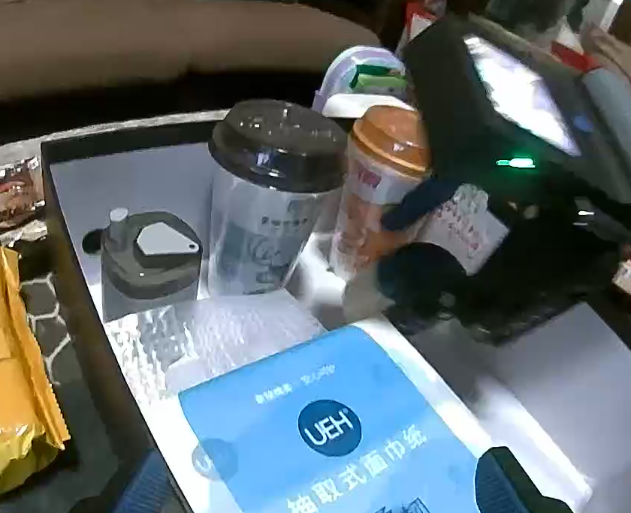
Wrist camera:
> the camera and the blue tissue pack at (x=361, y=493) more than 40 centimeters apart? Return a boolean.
false
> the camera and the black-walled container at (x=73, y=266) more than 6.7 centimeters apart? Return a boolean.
true
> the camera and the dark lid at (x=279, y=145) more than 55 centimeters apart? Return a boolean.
false
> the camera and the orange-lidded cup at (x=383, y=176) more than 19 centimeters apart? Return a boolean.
true
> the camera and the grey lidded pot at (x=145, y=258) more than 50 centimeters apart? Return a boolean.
false
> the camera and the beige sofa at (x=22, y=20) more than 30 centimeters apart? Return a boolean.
true
